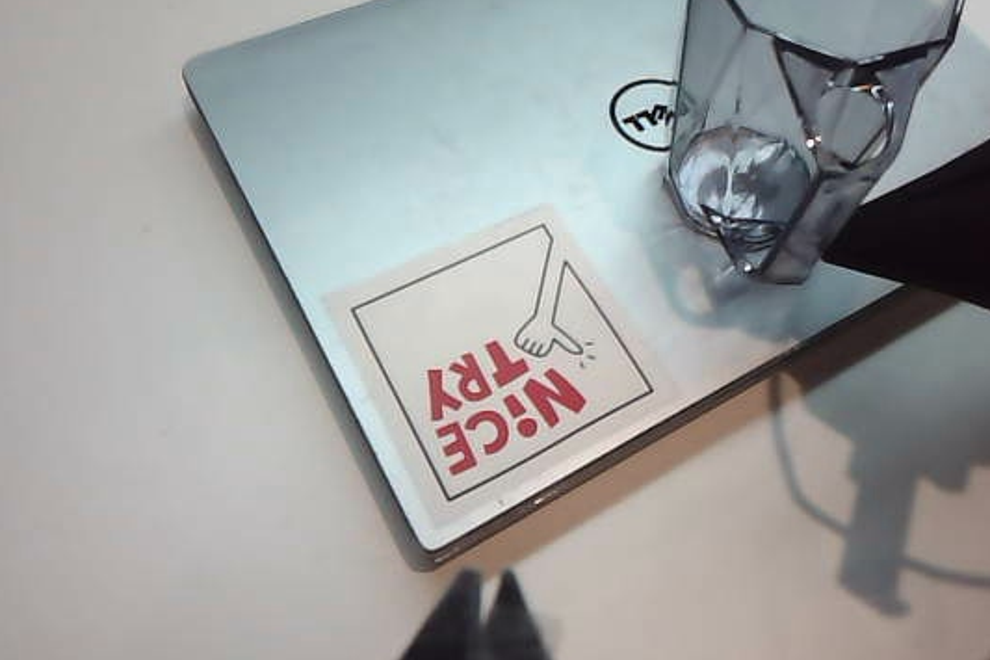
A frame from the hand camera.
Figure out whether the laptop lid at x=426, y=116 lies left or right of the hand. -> The answer is left.
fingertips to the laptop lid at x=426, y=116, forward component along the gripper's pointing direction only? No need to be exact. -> Something like 10 in.
